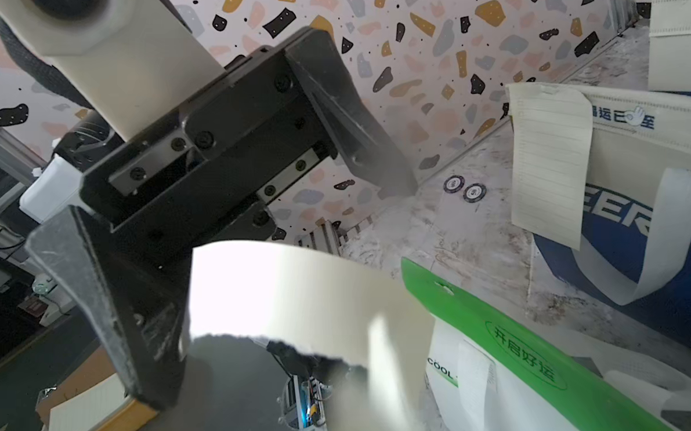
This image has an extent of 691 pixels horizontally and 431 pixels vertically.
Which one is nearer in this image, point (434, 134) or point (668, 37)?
point (668, 37)

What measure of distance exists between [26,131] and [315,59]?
2.251 feet

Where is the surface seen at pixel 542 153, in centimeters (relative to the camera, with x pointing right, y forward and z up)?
(17.8, 33.2, 5.2)

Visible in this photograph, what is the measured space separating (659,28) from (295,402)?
0.611 metres

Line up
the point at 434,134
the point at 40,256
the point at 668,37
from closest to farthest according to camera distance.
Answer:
the point at 40,256 < the point at 668,37 < the point at 434,134

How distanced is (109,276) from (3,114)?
0.672 meters

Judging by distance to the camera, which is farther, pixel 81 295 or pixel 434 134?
pixel 434 134

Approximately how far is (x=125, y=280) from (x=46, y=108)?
64.2 centimetres

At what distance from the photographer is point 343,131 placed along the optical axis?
0.161m

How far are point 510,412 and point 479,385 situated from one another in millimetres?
22

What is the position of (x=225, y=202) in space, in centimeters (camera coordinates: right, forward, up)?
(-5.3, 18.3, 0.6)

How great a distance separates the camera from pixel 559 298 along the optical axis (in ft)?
1.533

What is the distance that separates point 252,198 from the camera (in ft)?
0.619

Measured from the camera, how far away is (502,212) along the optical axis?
1.953 ft

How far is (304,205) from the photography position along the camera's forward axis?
32.04 inches

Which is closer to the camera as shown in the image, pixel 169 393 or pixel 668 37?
pixel 169 393

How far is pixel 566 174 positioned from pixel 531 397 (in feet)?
0.617

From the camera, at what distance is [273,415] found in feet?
2.007

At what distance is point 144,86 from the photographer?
153mm

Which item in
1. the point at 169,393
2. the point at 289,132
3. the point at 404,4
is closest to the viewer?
the point at 169,393

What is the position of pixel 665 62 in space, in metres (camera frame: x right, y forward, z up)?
(0.289, 0.317, 0.129)

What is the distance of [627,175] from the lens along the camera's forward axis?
285mm

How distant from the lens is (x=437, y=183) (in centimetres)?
72.1
